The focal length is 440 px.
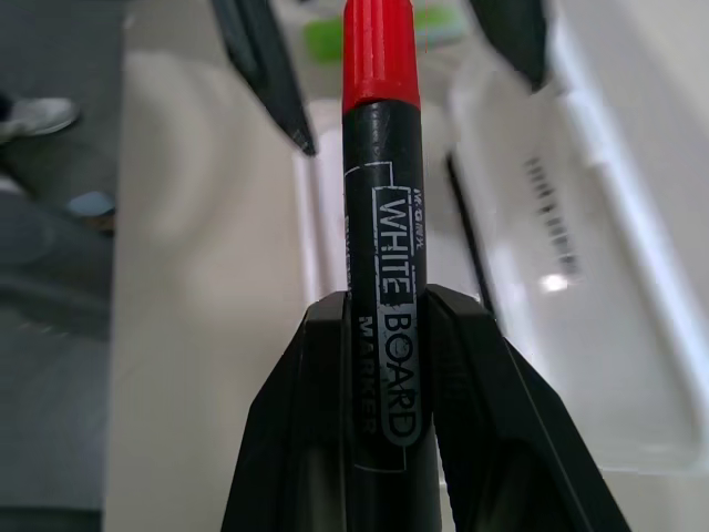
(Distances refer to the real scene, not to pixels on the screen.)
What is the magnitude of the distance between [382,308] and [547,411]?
34 mm

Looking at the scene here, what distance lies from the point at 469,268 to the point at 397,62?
16.0cm

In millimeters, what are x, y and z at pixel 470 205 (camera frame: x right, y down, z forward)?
(69, -34, 248)

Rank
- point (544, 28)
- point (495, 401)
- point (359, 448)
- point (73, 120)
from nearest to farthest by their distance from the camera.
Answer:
point (495, 401) < point (359, 448) < point (544, 28) < point (73, 120)

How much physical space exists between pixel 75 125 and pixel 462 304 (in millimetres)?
1176

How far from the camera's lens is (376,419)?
8.1cm

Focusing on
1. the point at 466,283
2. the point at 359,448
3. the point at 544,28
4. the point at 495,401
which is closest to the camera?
the point at 495,401

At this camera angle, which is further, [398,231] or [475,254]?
[475,254]

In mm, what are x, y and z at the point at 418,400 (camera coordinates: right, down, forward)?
(13, 26, 82)

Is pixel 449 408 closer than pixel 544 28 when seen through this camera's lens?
Yes

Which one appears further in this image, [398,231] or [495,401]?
[398,231]

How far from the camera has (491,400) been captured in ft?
0.200

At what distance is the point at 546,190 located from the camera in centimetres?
18.7

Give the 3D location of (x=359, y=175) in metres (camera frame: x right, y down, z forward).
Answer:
(0.002, -0.019, 0.092)

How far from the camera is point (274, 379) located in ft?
0.222

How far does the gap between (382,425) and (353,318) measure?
21 mm

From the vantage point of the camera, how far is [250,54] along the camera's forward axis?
4.14 inches

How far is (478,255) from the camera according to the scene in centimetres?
23.9

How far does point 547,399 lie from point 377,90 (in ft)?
0.225

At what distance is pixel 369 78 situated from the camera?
0.094 meters

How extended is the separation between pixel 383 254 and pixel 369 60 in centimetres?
4.3

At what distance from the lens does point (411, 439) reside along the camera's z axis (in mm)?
81

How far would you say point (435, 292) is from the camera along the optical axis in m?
0.088
